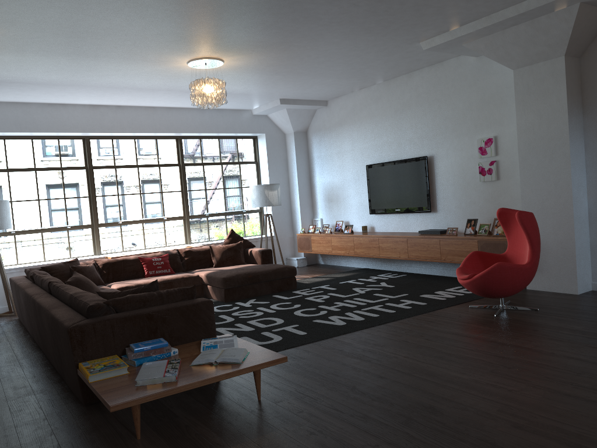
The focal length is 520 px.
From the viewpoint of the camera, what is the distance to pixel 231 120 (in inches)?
369

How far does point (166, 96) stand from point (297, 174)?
2953 mm

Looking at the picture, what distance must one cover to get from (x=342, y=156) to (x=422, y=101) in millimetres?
2001

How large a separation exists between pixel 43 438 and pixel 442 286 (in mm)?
4953

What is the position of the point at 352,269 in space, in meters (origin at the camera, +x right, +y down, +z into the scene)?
(0.93, 0.78, 8.88)

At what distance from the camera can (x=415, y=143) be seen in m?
7.66

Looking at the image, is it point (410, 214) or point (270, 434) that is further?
point (410, 214)

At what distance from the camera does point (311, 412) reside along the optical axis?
3.06 meters

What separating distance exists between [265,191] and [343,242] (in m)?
1.66

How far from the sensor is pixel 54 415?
132 inches

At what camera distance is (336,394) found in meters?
3.31

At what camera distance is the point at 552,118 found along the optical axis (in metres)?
5.61

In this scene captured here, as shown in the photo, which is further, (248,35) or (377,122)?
(377,122)

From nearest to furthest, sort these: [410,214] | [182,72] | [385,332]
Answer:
[385,332] → [182,72] → [410,214]

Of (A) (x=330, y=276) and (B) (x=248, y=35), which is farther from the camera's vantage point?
(A) (x=330, y=276)

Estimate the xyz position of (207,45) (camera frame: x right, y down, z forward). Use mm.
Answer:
(-973, -1918, 5551)

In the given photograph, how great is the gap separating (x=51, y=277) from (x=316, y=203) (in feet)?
17.5

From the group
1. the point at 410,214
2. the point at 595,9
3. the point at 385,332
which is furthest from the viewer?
the point at 410,214

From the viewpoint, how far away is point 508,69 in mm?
6311

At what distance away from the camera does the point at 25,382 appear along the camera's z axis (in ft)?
13.4

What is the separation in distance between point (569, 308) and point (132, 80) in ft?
19.0

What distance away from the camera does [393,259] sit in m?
8.28

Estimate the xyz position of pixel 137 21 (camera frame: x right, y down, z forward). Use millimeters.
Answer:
(-1468, -1839, 4707)
